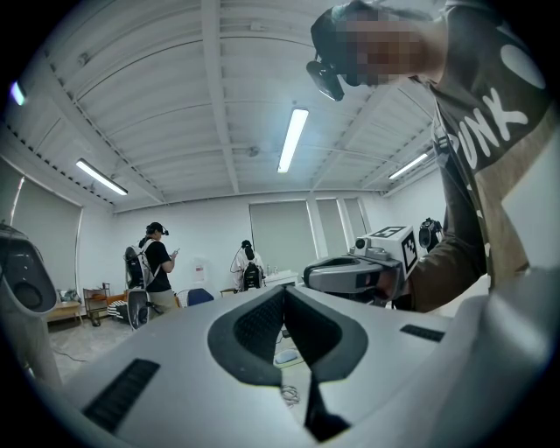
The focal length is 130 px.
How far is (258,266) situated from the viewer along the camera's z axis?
203.1 cm

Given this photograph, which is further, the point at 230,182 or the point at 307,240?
the point at 307,240

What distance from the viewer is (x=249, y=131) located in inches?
65.50

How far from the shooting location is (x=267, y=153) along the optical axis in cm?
214.8

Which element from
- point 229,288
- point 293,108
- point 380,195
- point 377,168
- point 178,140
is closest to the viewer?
point 293,108

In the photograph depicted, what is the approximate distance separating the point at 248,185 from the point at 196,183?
3.883ft

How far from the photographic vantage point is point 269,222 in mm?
3268

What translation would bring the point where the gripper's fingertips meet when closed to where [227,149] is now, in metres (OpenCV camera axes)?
(-0.759, -1.113, 1.569)

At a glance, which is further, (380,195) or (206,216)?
(380,195)

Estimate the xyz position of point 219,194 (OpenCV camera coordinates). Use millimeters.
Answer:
(-1444, -669, 2922)

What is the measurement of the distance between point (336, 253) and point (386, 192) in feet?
10.149

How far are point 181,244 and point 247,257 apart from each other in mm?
1807

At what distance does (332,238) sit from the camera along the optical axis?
3.442 m

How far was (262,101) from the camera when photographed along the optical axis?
4.096 ft

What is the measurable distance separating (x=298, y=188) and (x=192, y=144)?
2.502 metres

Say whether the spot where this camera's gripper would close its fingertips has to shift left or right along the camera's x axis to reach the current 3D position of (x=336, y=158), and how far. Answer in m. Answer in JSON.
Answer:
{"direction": "right", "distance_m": 1.044}

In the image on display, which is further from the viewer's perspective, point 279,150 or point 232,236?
point 232,236

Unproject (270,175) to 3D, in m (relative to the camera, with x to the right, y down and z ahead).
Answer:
(-0.215, -1.073, 2.872)

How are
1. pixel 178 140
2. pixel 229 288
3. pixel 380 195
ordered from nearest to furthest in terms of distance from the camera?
1. pixel 178 140
2. pixel 229 288
3. pixel 380 195

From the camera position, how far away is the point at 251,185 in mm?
3103

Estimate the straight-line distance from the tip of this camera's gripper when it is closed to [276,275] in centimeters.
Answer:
262.9

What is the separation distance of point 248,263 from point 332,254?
7.599 ft

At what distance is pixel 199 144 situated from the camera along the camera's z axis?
1655 mm

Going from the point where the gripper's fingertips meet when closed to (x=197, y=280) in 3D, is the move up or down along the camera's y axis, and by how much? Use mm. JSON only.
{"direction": "down", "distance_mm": 1166}

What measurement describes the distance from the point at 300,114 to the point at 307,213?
2.576 meters

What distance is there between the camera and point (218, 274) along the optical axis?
2.624 metres

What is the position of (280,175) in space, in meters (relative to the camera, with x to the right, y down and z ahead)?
(0.002, -1.093, 2.930)
